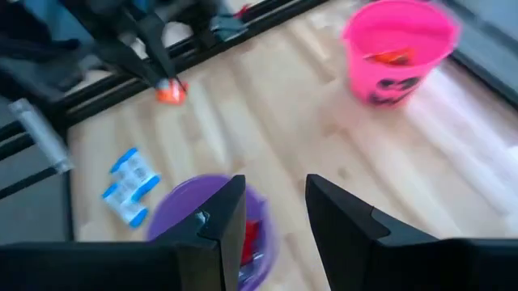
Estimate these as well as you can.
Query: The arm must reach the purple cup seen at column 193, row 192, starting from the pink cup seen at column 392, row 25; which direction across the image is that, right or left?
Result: Left
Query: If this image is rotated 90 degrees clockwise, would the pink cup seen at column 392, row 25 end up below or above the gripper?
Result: Below
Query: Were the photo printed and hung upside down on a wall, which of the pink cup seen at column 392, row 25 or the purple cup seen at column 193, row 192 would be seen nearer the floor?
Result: The pink cup
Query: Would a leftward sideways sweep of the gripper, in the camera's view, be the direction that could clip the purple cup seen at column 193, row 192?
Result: Yes
